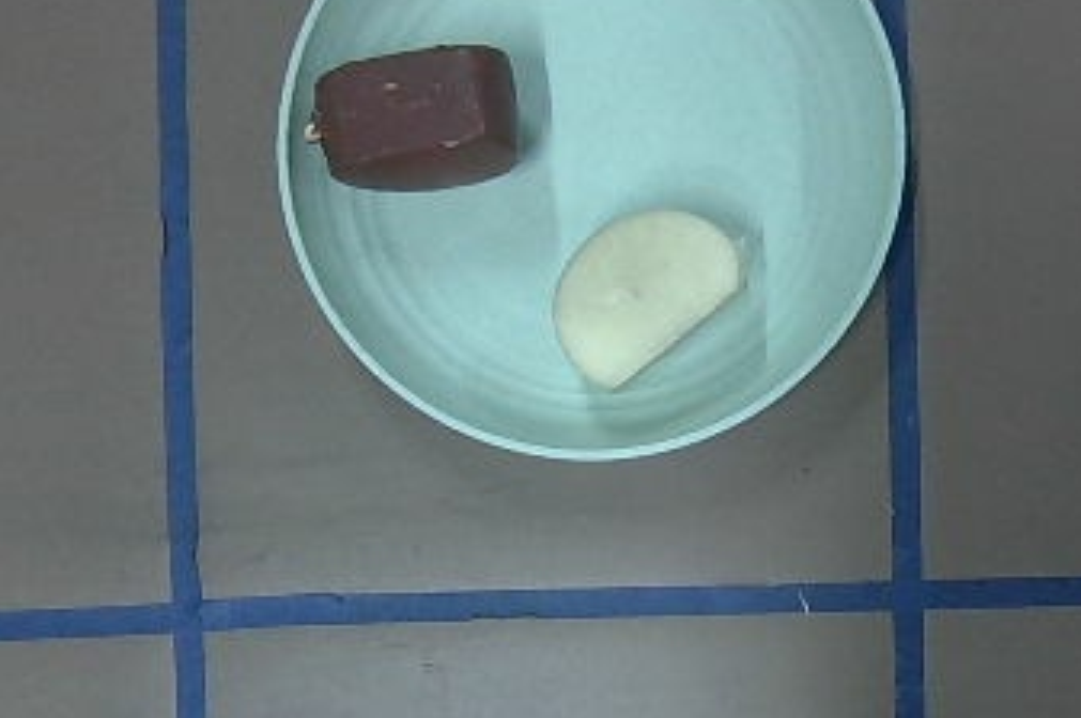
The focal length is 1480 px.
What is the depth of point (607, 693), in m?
0.498
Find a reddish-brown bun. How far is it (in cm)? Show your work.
Pixel: (418, 116)
Edge pixels: (316, 138), (515, 105)
Span in the image = √((515 - 316)² + (138 - 105)²) = 202 px
True span ≈ 6.3 cm
Depth = focal length × true span / span in the image = 1480 × 6.3 / 202 = 46.2 cm
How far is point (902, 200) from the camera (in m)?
0.497
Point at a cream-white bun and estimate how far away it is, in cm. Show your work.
Pixel: (649, 299)
Edge pixels: (563, 348), (718, 224)
Span in the image = √((718 - 563)² + (348 - 224)²) = 198 px
True span ≈ 6.6 cm
Depth = focal length × true span / span in the image = 1480 × 6.6 / 198 = 49.3 cm
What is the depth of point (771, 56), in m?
0.496
